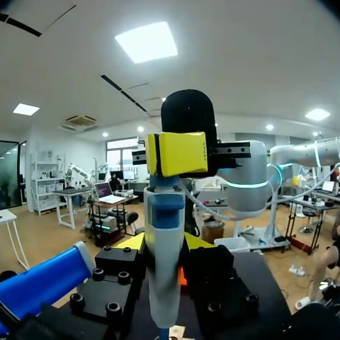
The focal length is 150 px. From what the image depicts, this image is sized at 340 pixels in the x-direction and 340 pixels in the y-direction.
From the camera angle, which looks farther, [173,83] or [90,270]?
[173,83]

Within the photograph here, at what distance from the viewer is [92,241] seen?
6.656ft

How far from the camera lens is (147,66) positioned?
5.780 feet

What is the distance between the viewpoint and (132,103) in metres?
2.98

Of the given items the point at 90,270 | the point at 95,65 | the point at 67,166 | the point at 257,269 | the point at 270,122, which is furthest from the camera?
the point at 67,166

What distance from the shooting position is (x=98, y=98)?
2475mm

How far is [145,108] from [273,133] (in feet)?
15.07

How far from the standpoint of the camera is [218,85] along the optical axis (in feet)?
7.37

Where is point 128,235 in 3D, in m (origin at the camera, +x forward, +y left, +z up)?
(2.402, 0.725, -1.153)

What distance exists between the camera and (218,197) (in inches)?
82.65

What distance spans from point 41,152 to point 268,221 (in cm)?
627.8

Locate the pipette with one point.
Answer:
[164, 213]

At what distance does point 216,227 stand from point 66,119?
4260 millimetres

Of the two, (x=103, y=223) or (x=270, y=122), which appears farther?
(x=270, y=122)

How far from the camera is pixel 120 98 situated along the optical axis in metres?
2.65

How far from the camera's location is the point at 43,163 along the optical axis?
3.13 metres

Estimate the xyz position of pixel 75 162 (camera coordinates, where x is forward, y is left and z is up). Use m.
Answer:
(4.591, 3.350, 0.302)

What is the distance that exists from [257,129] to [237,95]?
94.98 inches
